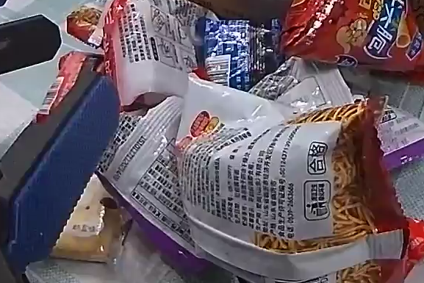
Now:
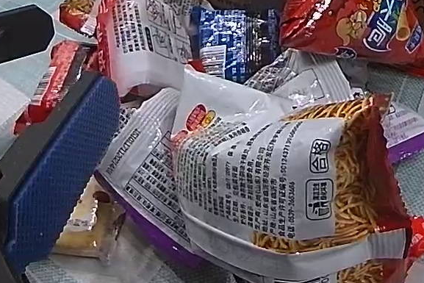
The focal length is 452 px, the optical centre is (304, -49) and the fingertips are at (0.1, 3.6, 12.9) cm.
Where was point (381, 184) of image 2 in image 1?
[377, 186]
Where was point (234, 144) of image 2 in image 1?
[235, 148]
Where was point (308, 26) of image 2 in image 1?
[309, 34]
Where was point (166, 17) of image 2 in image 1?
[171, 27]
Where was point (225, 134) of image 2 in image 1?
[228, 139]
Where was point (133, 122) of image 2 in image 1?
[139, 129]
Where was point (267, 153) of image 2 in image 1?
[266, 156]
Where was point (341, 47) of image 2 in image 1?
[342, 55]
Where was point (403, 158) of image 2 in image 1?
[404, 163]
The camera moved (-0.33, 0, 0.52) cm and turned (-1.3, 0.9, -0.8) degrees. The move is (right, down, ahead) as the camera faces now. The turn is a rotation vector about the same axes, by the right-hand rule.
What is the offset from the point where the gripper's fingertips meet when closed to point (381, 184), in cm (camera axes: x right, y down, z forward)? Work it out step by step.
In image 1: (377, 186)
Lens distortion: large, but it has little effect on this depth
With the camera's turn undone = (377, 186) rotated by (1.3, -0.9, 0.8) degrees = (366, 174)
Parallax in x = 366 - 381 = -15 px
Pixels from centre = 366 - 304 = 62 px
Depth = (focal length * move right - pixels from centre * move ahead) / parallax = (452 * (-0.33) - 62 * 0.52) / (-15) = (-149.16 - 32.24) / (-15) = -181.4 / (-15) = 12.1 cm
Right of the camera ~ 2.3 cm
Down from the camera ~ 7.0 cm
From the fingertips = (right, down, depth) - fingertips = (2.3, 7.0, 12.1) - (0.1, 3.6, 12.9) = (2.2, 3.4, -0.8) cm
Would the fingertips close on that exact spot? no
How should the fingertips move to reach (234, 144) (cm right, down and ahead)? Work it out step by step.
In image 1: (235, 148)
Lens distortion: too large to triangulate
Depth ~ 13.6 cm
Right of the camera ~ -2.3 cm
Down from the camera ~ 6.3 cm
From the fingertips = (right, down, depth) - fingertips = (-2.3, 6.3, 13.6) - (0.1, 3.6, 12.9) = (-2.4, 2.7, 0.7) cm
Would the fingertips close on that exact spot? no
